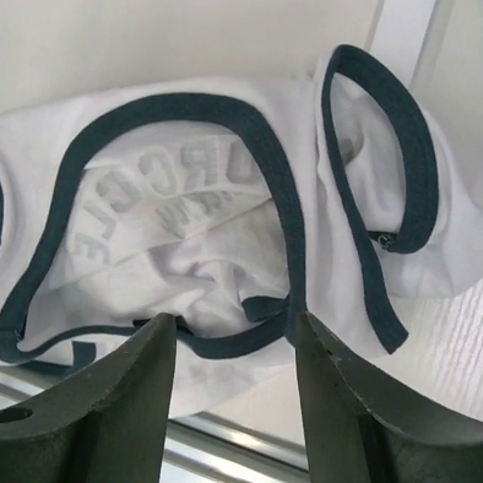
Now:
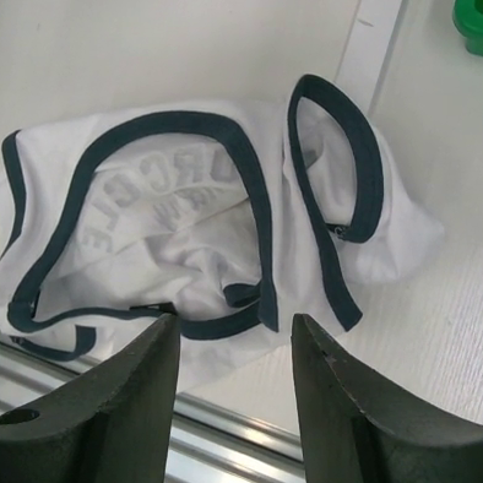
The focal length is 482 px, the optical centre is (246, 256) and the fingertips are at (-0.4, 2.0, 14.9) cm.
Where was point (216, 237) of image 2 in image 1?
[233, 245]
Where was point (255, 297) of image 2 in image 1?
[279, 310]
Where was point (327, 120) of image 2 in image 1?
[365, 101]
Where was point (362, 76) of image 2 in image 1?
[403, 42]
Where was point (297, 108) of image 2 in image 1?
[330, 89]
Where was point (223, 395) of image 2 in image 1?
[241, 412]
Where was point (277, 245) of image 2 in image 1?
[311, 259]
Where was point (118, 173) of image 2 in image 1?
[112, 170]
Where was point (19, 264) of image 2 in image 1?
[0, 281]
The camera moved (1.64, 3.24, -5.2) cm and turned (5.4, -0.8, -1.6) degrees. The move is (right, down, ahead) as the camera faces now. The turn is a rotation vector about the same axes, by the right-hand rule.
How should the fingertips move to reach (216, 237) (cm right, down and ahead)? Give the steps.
Match in image 1: (233, 245)
Lens distortion: small
Without the rotation = (233, 245) rotated by (-5.4, 0.8, 1.6) degrees = (239, 290)
Shift in y = 290 − 237 = 53 px
Pixels from centre = 290 − 256 = 34 px
Depth = (focal length × move down − pixels from centre × move ahead) ÷ shift = (482 × 3.24 − 34 × (-5.2)) ÷ 53 = (1561.68 − (-176.8)) ÷ 53 = 1738.48 ÷ 53 = 32.8 cm
Right of the camera = (x − centre x) × depth ÷ focal length = (216 − 246) × 32.8 ÷ 482 = -2.0 cm
Down from the camera = (y − centre y) × depth ÷ focal length = (237 − 256) × 32.8 ÷ 482 = -1.3 cm
From the fingertips = (right, down, depth) − fingertips = (-2.0, -1.3, 32.8) − (-0.4, 2.0, 14.9) = (-1.6, -3.3, 17.9) cm
Is that point where the fingertips would close? no
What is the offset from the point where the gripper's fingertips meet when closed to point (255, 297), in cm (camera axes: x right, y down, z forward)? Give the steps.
Match in image 1: (279, 310)
Lens distortion: small
Without the rotation = (279, 310) rotated by (-5.4, 0.8, 1.6) degrees = (284, 358)
Shift in y = 358 − 297 = 61 px
Pixels from centre = 358 − 256 = 102 px
Depth = (focal length × move down − pixels from centre × move ahead) ÷ shift = (482 × 3.24 − 102 × (-5.2)) ÷ 61 = (1561.68 − (-530.4)) ÷ 61 = 2092.08 ÷ 61 = 34.3 cm
Right of the camera = (x − centre x) × depth ÷ focal length = (255 − 246) × 34.3 ÷ 482 = 0.6 cm
Down from the camera = (y − centre y) × depth ÷ focal length = (297 − 256) × 34.3 ÷ 482 = 2.9 cm
From the fingertips = (right, down, depth) − fingertips = (0.6, 2.9, 34.3) − (-0.4, 2.0, 14.9) = (1.0, 0.9, 19.4) cm
Is that point where the fingertips would close? no
